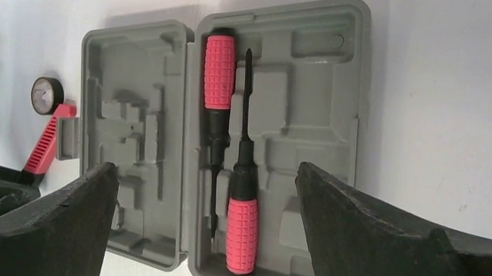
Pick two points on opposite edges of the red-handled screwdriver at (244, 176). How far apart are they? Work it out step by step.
True size ≈ 15.9 cm
Endpoints: (240, 274), (250, 49)
Apparent size = √((250 - 240)² + (274 - 49)²) = 225 px
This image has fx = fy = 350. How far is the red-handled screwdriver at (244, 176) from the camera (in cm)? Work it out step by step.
Depth = focal length · true size / apparent size = 350 · 15.9 / 225 = 24.7 cm
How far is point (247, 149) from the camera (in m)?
0.25
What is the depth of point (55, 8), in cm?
38.4
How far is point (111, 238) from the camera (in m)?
0.32
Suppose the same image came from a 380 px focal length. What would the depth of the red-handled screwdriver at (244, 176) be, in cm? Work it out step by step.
Depth = focal length · true size / apparent size = 380 · 15.9 / 225 = 26.9 cm
